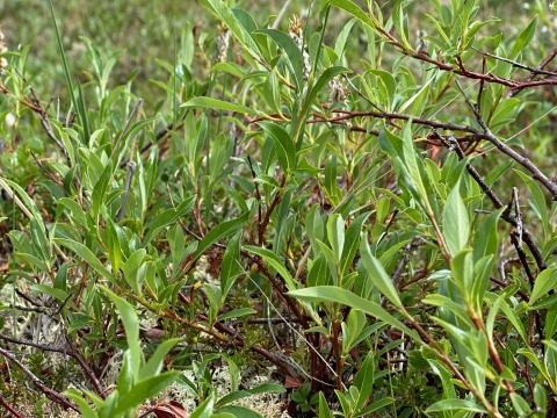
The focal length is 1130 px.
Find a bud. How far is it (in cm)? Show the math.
Position in the image: (223, 42)
Edge pixels: (221, 62), (224, 24)
Apparent size = √((224 − 221)² + (62 − 24)²) = 38 px
Physical size ≈ 2.7 cm
Depth = focal length × physical size / apparent size = 1130 × 2.7 / 38 = 80.3 cm
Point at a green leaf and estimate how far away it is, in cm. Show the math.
Position in the image: (353, 303)
Edge pixels: (289, 292), (419, 336)
Apparent size = √((419 − 289)² + (336 − 292)²) = 137 px
Physical size ≈ 6.1 cm
Depth = focal length × physical size / apparent size = 1130 × 6.1 / 137 = 50.3 cm
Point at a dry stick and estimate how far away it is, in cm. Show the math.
Position in the image: (497, 202)
Edge pixels: (435, 131), (547, 267)
Apparent size = √((547 − 435)² + (267 − 131)²) = 176 px
Physical size ≈ 9.3 cm
Depth = focal length × physical size / apparent size = 1130 × 9.3 / 176 = 59.7 cm
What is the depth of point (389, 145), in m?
0.53
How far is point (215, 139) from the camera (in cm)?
73.6
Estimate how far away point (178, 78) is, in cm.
89.6
